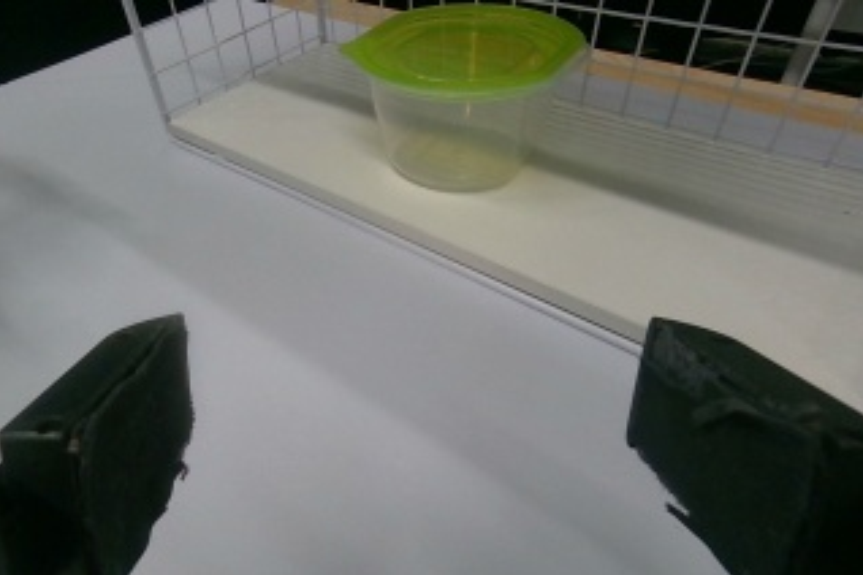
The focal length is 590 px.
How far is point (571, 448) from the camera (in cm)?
20.9
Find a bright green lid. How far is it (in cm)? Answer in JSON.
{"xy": [451, 50], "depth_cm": 29.5}
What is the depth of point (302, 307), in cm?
27.2
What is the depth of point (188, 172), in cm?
36.5
